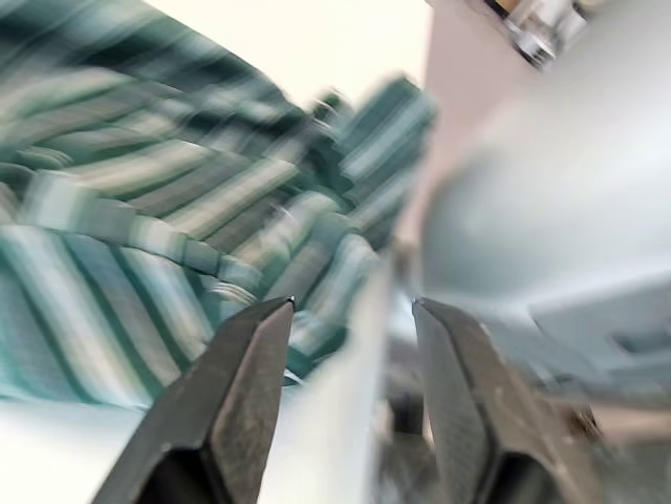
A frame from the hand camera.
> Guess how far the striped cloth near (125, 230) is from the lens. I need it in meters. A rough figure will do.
0.14 m
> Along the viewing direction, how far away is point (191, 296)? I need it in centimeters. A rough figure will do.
14 cm
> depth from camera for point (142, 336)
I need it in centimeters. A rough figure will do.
13 cm
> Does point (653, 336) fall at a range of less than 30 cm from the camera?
yes
